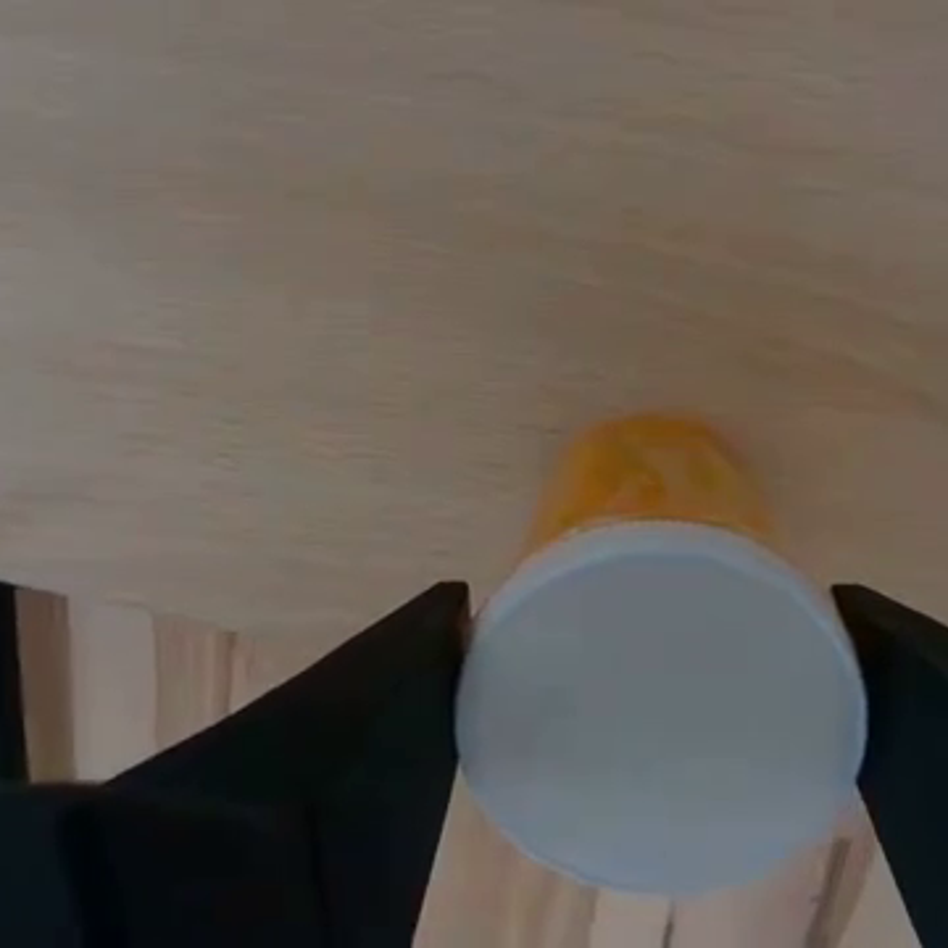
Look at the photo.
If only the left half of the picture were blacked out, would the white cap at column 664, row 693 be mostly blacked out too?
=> no
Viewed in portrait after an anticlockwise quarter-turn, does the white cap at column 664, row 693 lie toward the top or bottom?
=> top
